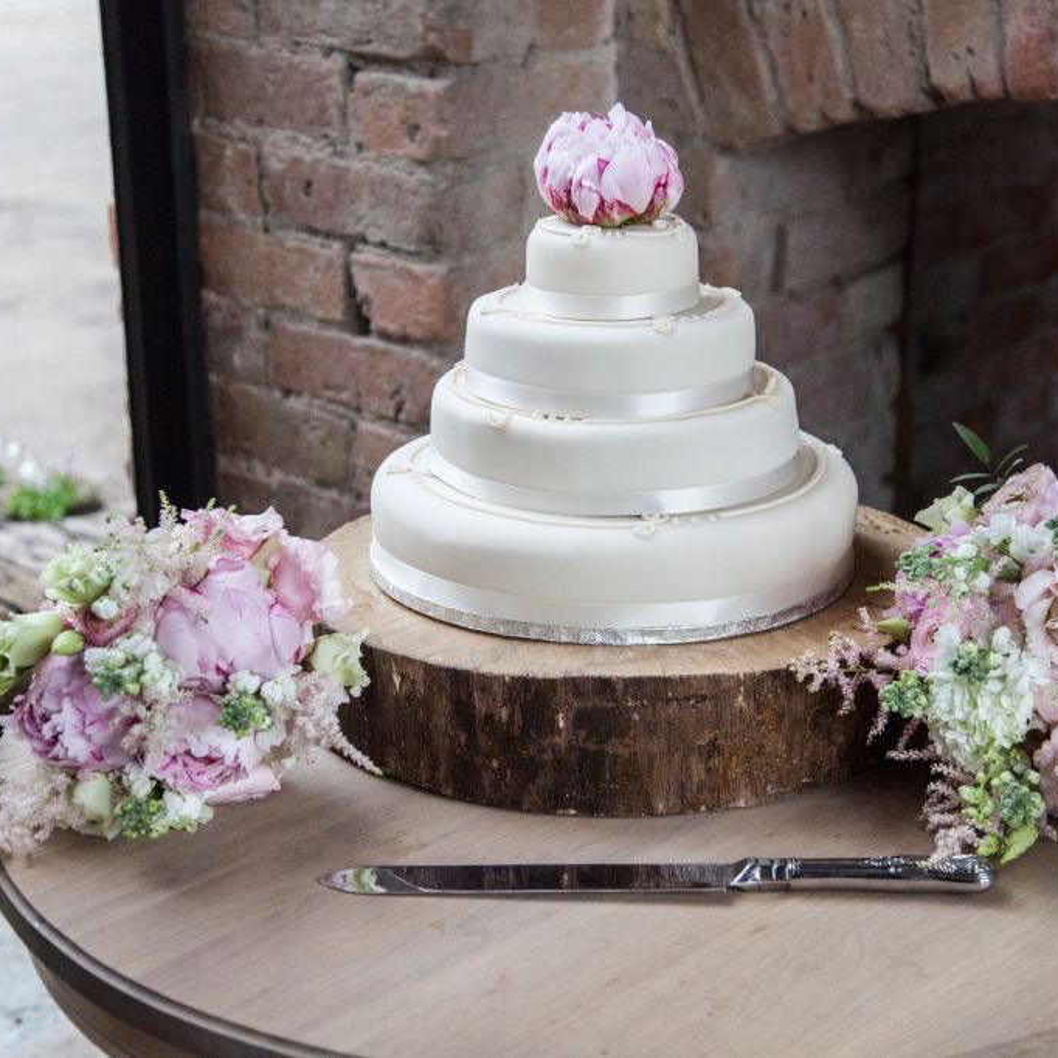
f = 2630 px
Taking its longest dimension, the silver knife at column 670, row 875 measures about 1.1 feet.
The real width of the wedding cake at column 615, row 436 is roughly 0.9 feet.
